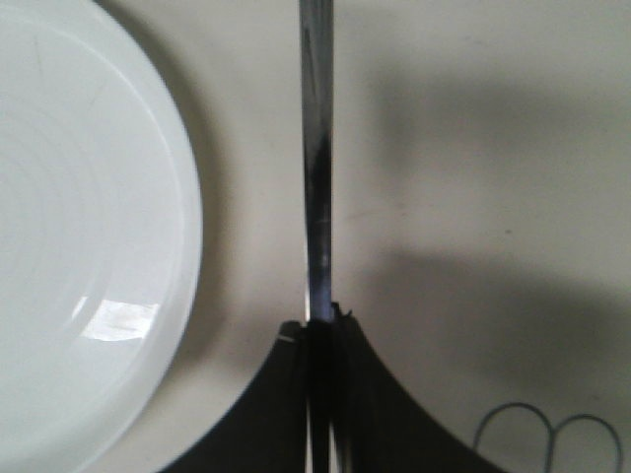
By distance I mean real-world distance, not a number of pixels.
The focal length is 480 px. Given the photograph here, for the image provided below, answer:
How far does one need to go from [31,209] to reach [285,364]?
0.423 feet

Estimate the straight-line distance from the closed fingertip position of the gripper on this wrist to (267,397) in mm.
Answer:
38

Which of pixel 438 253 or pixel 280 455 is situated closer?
pixel 280 455

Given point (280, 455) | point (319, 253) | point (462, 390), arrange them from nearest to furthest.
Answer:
point (280, 455) < point (319, 253) < point (462, 390)

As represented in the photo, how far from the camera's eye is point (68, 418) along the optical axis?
0.543ft

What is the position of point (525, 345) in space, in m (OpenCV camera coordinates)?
(0.071, 0.040, 0.165)

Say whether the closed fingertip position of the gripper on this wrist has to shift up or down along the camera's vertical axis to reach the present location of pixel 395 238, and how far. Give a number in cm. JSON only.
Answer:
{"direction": "up", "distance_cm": 2.7}

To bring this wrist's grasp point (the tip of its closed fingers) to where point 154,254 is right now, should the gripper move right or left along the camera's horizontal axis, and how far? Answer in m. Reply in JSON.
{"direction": "left", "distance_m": 0.057}

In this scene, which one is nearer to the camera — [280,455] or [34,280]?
[280,455]

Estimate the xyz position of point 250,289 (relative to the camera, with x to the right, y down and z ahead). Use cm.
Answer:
(-2.2, 2.3, 17.0)

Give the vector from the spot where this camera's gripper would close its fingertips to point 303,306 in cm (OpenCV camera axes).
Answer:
(-0.6, -0.3, 5.3)

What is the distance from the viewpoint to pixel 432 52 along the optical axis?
17.2 cm

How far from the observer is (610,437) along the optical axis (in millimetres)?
161

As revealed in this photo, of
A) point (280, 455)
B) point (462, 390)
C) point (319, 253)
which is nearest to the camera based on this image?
point (280, 455)

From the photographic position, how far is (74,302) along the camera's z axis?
17.0 cm

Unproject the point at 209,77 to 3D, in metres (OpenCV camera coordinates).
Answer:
(-0.037, -0.053, 0.176)

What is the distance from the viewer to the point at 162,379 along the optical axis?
15.9 centimetres

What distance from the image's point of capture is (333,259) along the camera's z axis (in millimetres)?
170

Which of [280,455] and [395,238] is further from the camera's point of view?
[395,238]

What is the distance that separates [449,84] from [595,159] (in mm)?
55

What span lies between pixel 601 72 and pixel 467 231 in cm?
7.1

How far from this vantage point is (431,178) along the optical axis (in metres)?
0.169

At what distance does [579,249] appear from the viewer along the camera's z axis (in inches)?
6.51

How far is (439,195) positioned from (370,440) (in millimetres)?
114

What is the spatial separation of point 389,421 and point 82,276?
0.134 metres

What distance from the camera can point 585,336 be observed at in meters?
0.164
